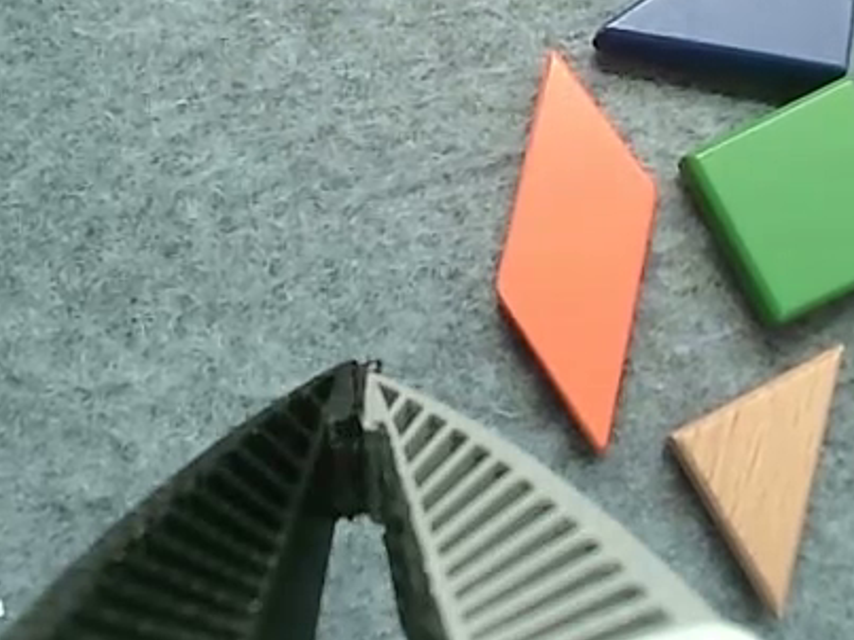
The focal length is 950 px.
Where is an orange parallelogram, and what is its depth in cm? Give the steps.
Pixel: (577, 244)
Edges: (507, 237), (642, 265)
Apparent size = √((642 - 507)² + (265 - 237)²) = 138 px
Physical size ≈ 2.5 cm
Depth = focal length × physical size / apparent size = 950 × 2.5 / 138 = 17.2 cm
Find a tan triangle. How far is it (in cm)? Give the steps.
Pixel: (751, 452)
Edges: (672, 448), (812, 480)
Apparent size = √((812 - 672)² + (480 - 448)²) = 144 px
Physical size ≈ 2.4 cm
Depth = focal length × physical size / apparent size = 950 × 2.4 / 144 = 15.8 cm
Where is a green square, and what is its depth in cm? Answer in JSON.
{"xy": [812, 202], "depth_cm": 17.4}
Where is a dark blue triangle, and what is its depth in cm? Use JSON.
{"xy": [761, 11], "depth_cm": 18.2}
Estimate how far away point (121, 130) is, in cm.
19.7
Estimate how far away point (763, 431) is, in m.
0.167
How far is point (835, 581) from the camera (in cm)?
17.0
